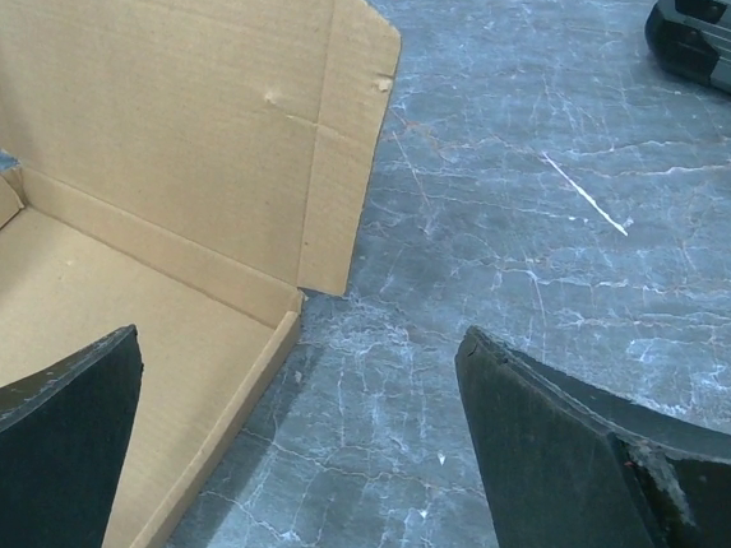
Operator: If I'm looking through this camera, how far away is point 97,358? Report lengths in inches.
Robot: 4
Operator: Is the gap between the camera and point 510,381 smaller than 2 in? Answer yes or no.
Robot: no
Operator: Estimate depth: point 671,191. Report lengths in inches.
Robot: 13
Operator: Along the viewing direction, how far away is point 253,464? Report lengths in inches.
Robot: 9
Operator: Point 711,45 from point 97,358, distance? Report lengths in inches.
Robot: 14
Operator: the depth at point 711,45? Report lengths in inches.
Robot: 13
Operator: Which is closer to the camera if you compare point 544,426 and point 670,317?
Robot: point 544,426
